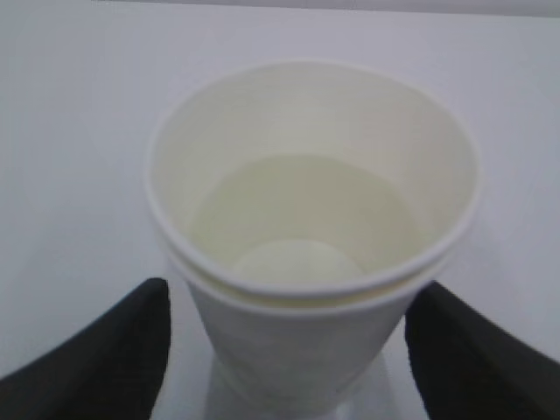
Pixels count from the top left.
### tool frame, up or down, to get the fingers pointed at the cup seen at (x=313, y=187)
up

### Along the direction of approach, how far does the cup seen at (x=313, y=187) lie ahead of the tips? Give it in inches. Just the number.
1.1

